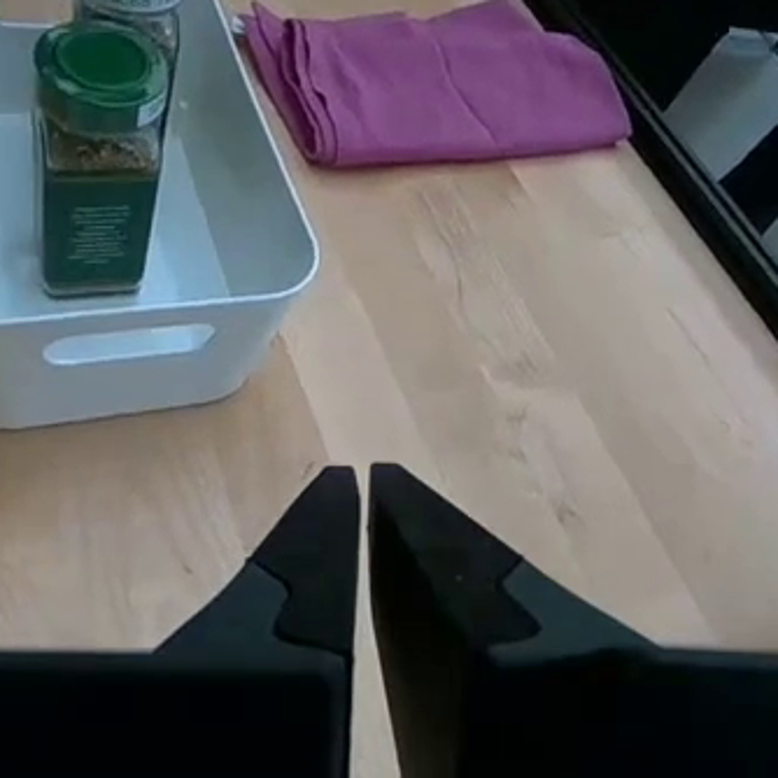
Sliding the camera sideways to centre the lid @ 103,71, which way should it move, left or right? left
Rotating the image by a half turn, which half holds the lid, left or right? right
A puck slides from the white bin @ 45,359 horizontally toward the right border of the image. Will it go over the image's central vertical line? yes
